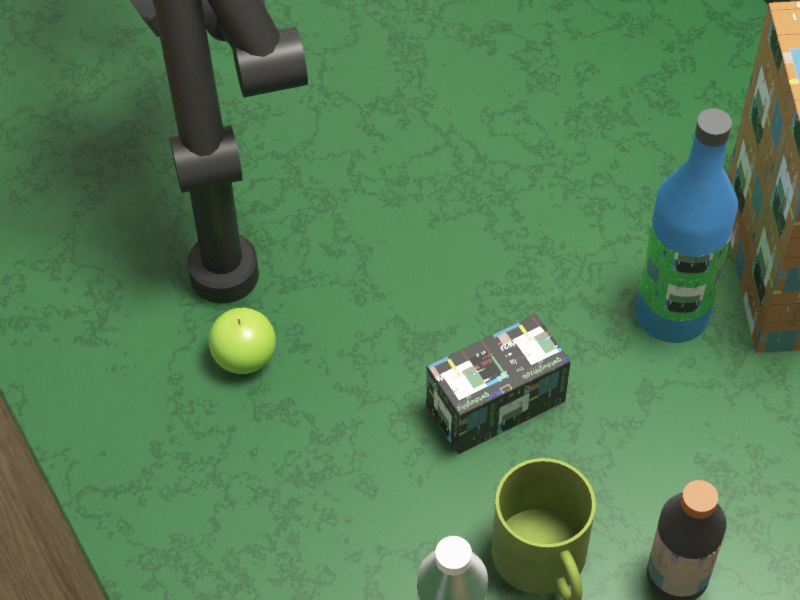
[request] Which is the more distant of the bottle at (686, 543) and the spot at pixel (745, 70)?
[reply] the spot at pixel (745, 70)
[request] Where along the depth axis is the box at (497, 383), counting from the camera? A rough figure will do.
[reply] 1.6 meters
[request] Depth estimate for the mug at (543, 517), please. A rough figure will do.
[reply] 1.6 meters
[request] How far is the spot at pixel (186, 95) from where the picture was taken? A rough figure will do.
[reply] 1.6 meters
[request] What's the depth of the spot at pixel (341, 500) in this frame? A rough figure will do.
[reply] 1.6 meters
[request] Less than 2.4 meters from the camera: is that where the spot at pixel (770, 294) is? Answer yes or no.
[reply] yes
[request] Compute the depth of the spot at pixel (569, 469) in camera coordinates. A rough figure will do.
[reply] 1.6 meters
